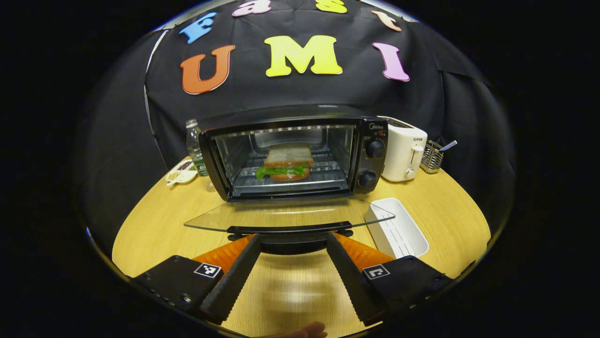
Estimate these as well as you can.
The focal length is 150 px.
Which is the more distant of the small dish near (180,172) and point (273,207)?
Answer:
The small dish near (180,172).
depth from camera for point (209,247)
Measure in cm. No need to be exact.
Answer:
22 centimeters.
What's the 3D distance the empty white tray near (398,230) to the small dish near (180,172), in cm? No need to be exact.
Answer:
69 centimeters.
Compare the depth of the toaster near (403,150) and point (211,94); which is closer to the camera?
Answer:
The toaster near (403,150).
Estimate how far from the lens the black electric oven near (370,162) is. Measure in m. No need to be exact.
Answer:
0.26 meters.
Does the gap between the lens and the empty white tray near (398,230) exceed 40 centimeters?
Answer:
Nope.
